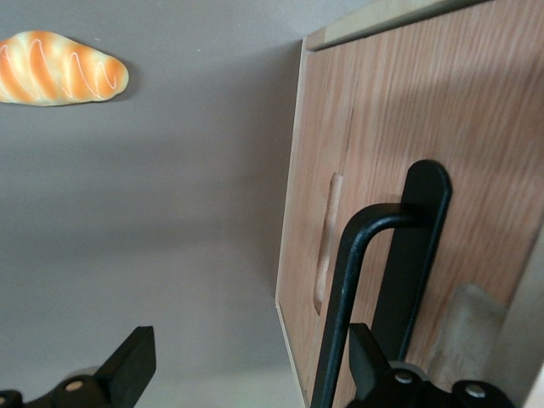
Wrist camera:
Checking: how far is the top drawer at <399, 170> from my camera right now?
about 16.6 cm
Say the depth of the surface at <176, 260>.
about 41.8 cm
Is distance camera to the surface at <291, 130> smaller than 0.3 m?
no
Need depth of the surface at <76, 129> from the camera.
about 34.5 cm
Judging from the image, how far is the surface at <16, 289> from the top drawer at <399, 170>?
about 45.7 cm
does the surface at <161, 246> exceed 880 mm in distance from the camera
no
